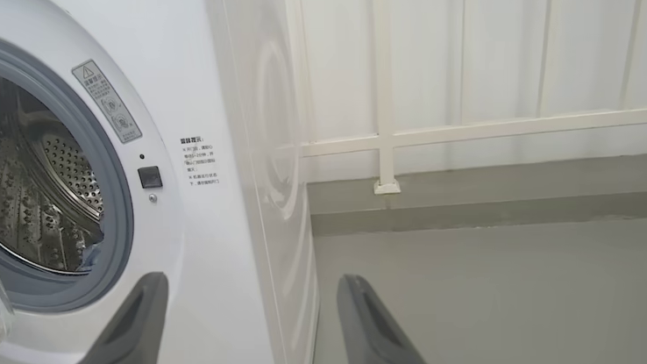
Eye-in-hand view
Input: What's the camera's distance to the spot at pixel (536,99)?
[a] 80 cm
[b] 28 cm
[c] 136 cm
[d] 47 cm
Output: c
Input: how far is it the spot at pixel (497,304) to the spot at pixel (536,99)
[a] 68 cm
[b] 45 cm
[c] 102 cm
[d] 153 cm
Output: a
Input: So is the spot at pixel (565,314) further from the camera than 50 cm, would you say?
[a] Yes
[b] No
Output: a
Input: Which is closer: the spot at pixel (158,176), the spot at pixel (497,304)?
[a] the spot at pixel (158,176)
[b] the spot at pixel (497,304)
Output: a
Input: Judging from the image, how far is the spot at pixel (158,176) from the spot at pixel (565,314)?
[a] 82 cm
[b] 40 cm
Output: a
